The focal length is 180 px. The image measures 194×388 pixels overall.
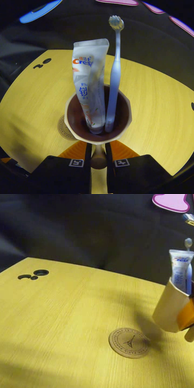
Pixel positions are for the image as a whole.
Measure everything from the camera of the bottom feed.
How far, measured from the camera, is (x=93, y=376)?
255 mm

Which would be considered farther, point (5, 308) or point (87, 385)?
point (5, 308)

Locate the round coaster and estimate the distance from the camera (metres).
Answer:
(129, 342), 0.345 metres

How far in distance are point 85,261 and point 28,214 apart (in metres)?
0.30

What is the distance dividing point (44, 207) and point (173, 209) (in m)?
0.41

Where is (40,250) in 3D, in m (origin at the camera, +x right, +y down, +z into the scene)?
(-0.221, -0.184, 0.639)

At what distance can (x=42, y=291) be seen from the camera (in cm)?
47.4

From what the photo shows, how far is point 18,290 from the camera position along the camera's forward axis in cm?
45.9

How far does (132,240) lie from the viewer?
1.848ft

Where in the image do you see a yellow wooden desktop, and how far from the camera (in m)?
[30, 342], 0.301 m

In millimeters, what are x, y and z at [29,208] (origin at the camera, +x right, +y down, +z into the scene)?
(-238, -338, 508)

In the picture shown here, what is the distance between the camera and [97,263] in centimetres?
65.1

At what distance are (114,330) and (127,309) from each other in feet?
0.35

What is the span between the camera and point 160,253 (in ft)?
1.88

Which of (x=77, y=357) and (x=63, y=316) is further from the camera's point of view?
(x=63, y=316)

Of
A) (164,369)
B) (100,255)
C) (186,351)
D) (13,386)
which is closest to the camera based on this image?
(13,386)

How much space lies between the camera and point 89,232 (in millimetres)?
566

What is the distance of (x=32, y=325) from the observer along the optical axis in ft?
1.14

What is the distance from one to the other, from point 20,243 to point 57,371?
56.0 centimetres
